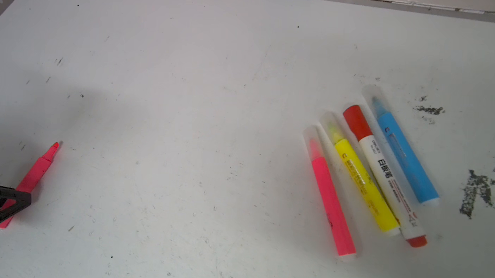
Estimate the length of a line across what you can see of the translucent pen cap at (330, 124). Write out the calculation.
True size ≈ 3.6 cm
Edge pixels: (324, 113), (339, 140)
Apparent size = √((339 − 324)² + (140 − 113)²) = 31 px
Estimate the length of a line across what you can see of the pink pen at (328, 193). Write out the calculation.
True size ≈ 13.0 cm
Edge pixels: (309, 127), (347, 255)
Apparent size = √((347 − 309)² + (255 − 127)²) = 134 px
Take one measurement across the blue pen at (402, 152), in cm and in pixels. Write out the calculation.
True size ≈ 12.2 cm
Edge pixels: (372, 97), (432, 204)
Apparent size = √((432 − 372)² + (204 − 97)²) = 123 px
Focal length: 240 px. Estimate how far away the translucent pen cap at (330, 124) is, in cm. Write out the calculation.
Depth = focal length × true size / apparent size = 240 × 3.6 / 31 = 27.9 cm
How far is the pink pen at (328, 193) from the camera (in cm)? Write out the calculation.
Depth = focal length × true size / apparent size = 240 × 13.0 / 134 = 23.3 cm
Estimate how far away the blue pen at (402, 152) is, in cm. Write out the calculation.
Depth = focal length × true size / apparent size = 240 × 12.2 / 123 = 23.8 cm
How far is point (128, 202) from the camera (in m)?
0.29
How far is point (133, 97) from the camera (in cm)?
34.5
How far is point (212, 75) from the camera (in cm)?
33.5
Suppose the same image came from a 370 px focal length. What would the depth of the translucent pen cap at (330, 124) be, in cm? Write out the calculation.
Depth = focal length × true size / apparent size = 370 × 3.6 / 31 = 43.0 cm
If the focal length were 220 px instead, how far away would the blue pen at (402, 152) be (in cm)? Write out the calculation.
Depth = focal length × true size / apparent size = 220 × 12.2 / 123 = 21.8 cm
